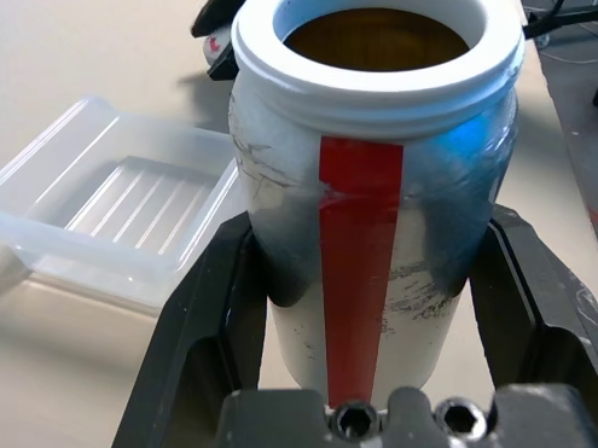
> Say which is nearer to the lens: point (110, 71) or the box at (114, 192).
The box at (114, 192)
> What's the z-distance of point (50, 4) from the camera? No need to be exact. Say it as you would aloud.
Forty centimetres
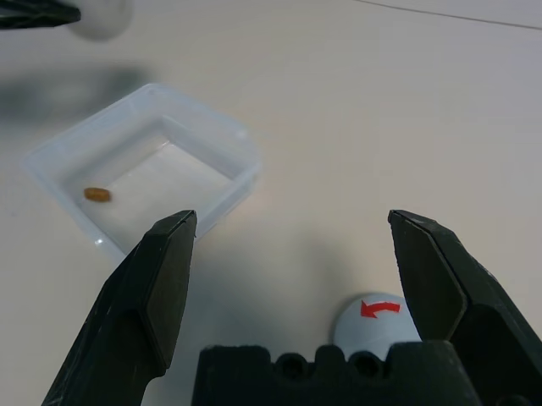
> Say which is nearer to the lens: the red arrow at (369, 309) or point (120, 117).
The red arrow at (369, 309)
> What's the z-distance of point (272, 248) from the camera? No need to be exact. Say it as you would aloud.
Nineteen centimetres
